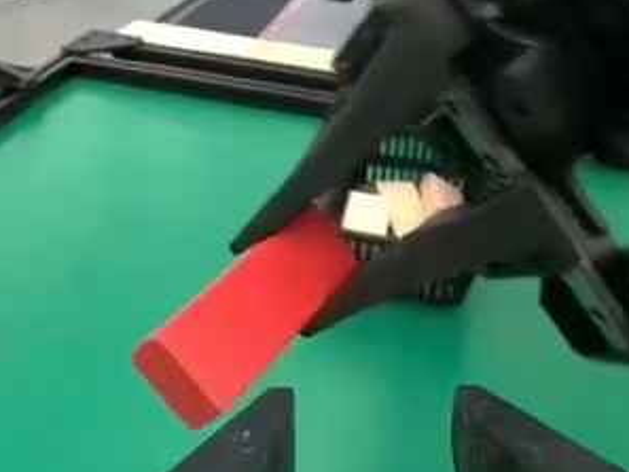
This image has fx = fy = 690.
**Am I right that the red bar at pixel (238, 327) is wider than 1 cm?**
yes

